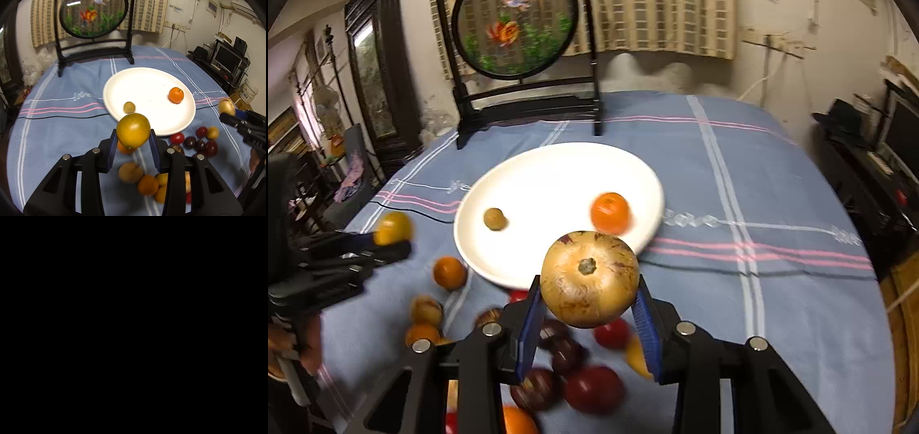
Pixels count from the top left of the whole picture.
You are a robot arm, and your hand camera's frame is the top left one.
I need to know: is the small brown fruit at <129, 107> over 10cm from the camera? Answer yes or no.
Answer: Yes
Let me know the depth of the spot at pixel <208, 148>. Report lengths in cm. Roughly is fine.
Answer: 17cm
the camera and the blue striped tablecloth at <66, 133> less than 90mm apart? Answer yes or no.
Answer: No
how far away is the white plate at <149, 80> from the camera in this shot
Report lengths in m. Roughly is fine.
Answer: 0.34m
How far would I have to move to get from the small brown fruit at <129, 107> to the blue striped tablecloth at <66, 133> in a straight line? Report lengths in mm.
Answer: 159mm
